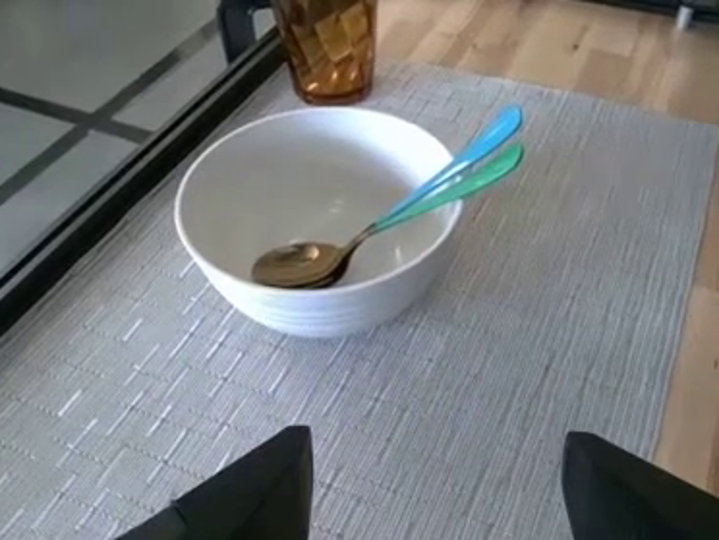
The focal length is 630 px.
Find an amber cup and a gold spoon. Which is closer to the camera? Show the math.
Amber cup: pixel (327, 28), depth ≈ 50.0 cm
Gold spoon: pixel (306, 264), depth ≈ 38.9 cm
Compare the depths: 38.9 < 50.0
Answer: gold spoon
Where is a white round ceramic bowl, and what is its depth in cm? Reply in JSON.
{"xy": [306, 173], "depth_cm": 40.7}
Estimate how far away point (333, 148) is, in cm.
40.4
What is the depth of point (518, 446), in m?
0.34
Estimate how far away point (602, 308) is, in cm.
39.4
